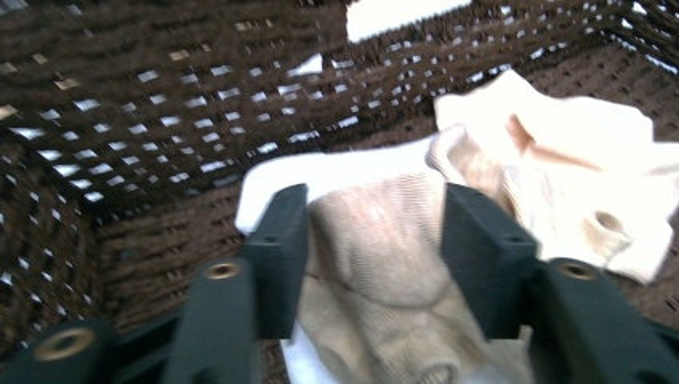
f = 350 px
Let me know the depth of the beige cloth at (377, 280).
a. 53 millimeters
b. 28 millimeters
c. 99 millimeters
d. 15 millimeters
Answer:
c.
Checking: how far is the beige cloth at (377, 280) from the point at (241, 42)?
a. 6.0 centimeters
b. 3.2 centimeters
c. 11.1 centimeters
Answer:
c.
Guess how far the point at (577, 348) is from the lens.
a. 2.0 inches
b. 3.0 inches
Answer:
a.
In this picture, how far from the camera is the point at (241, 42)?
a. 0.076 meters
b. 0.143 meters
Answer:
b.
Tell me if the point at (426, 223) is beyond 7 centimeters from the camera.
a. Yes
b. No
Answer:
a.
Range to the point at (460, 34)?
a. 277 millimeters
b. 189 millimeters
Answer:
b.
